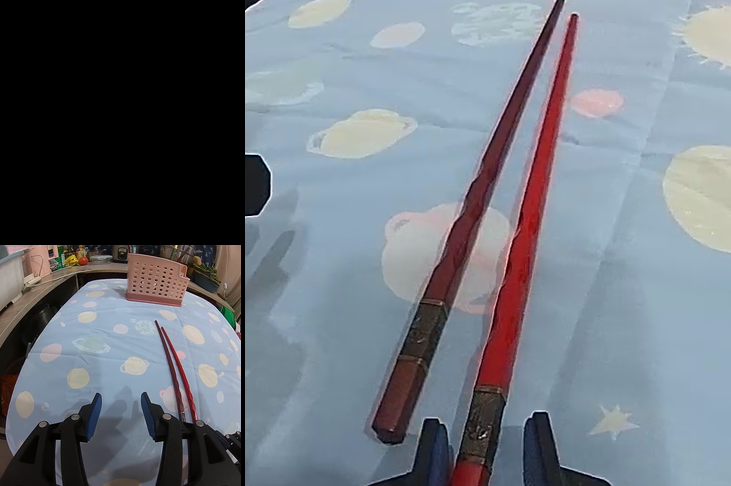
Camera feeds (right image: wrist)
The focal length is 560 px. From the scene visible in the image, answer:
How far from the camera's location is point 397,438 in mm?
128

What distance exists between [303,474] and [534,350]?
0.068 meters

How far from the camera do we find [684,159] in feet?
0.587

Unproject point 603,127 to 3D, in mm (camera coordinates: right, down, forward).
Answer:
(42, -42, 197)

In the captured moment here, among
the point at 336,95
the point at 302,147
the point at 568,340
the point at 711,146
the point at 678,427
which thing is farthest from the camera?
the point at 336,95

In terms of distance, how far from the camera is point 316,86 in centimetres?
25.9

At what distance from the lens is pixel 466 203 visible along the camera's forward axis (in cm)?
18.1

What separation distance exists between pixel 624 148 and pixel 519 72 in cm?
6.9

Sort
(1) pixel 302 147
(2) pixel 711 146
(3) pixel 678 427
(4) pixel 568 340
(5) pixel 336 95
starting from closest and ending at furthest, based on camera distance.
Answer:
(3) pixel 678 427, (4) pixel 568 340, (2) pixel 711 146, (1) pixel 302 147, (5) pixel 336 95

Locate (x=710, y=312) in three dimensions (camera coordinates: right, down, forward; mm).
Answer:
(59, 18, 139)

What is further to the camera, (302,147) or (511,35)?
(511,35)

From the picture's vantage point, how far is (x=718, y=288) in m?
0.143

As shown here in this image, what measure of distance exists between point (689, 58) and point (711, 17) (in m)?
0.045

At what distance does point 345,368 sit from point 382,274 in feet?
0.109

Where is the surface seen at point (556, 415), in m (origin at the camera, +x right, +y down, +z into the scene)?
(0.016, 0.041, 0.128)

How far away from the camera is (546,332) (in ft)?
0.472

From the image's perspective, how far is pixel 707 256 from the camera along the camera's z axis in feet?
0.496

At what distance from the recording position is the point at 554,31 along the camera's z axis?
0.252 metres

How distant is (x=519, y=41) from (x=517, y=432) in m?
0.188

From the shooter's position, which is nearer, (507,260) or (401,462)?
(401,462)

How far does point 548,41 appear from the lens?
246 millimetres

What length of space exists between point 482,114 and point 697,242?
0.100m
